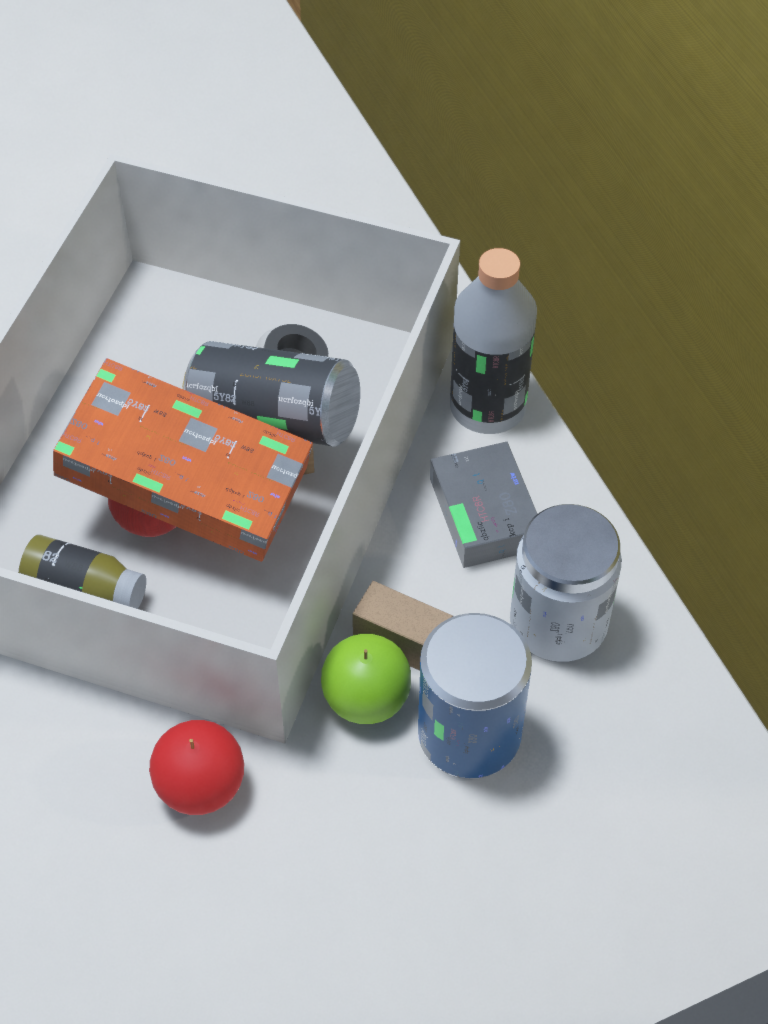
(1) How wide is the can at (473, 694) where the fingers would close on it? Tell me briefly.
Solution: About 72 mm across.
